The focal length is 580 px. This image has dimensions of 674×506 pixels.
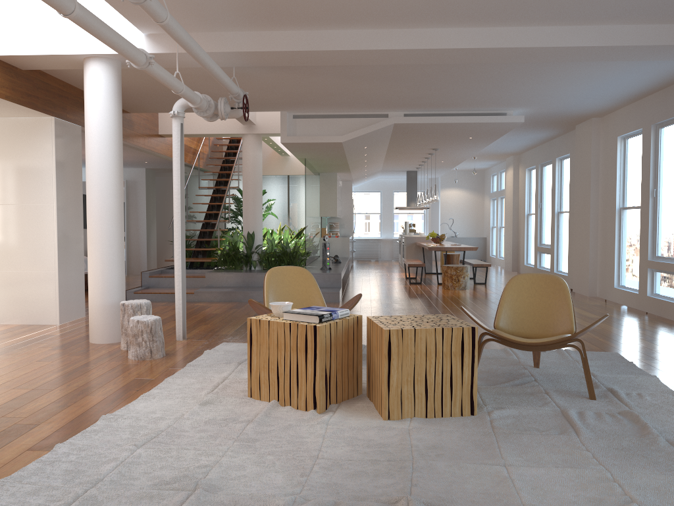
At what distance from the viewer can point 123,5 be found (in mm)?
4527

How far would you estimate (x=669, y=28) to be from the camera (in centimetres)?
496

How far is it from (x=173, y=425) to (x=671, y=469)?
2.45m

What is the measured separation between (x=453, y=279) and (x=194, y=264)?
444 centimetres

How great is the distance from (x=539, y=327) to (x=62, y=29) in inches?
187

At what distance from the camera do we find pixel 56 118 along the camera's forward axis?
6381 mm

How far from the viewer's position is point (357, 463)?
8.74 feet

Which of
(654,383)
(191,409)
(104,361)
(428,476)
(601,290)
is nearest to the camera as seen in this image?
(428,476)

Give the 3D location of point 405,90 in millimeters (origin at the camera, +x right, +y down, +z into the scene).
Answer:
(825, -1946, 7000)

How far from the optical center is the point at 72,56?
5309 millimetres

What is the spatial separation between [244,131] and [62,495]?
767 cm

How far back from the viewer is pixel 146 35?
5.19m

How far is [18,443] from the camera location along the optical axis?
116 inches

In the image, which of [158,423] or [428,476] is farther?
[158,423]

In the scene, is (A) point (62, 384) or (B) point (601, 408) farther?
(A) point (62, 384)

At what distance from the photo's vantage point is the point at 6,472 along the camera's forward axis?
2.60 metres

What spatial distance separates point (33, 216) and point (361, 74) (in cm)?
389

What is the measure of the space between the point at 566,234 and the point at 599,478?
28.4 feet

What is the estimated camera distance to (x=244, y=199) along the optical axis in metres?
9.56

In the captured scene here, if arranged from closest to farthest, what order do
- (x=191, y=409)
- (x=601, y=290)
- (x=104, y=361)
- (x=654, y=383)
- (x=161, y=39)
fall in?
(x=191, y=409) → (x=654, y=383) → (x=104, y=361) → (x=161, y=39) → (x=601, y=290)

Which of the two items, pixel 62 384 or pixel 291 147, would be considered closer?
pixel 62 384

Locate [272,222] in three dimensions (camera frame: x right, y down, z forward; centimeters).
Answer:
(-153, -73, 1390)

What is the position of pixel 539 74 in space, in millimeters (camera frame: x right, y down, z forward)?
(2173, -1911, 6266)
